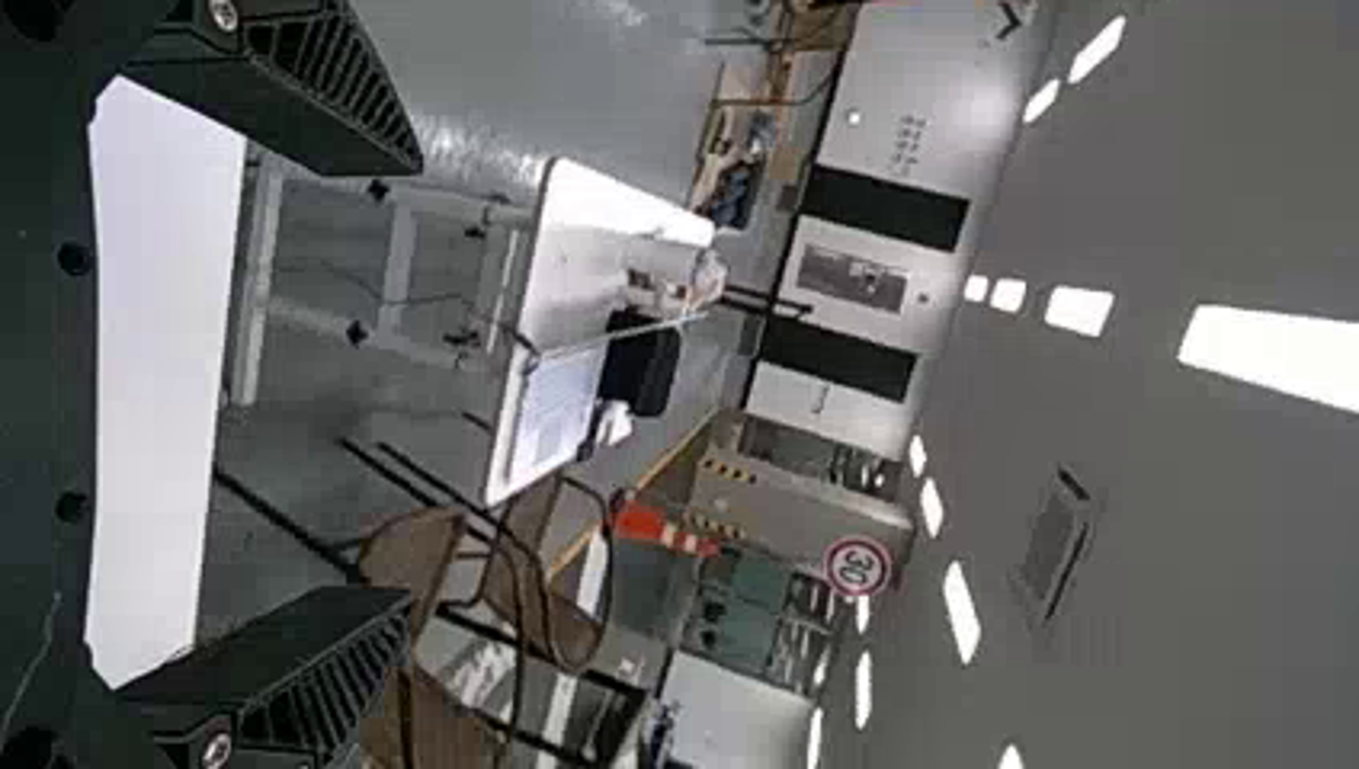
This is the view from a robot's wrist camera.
For the round red-rimmed sign, is its width over 0.6 ft? Return JSON.
=> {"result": true}
How much distance separates the camera from the round red-rimmed sign? (Unit: feet) Round it. Return JSON.
=> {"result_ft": 16}
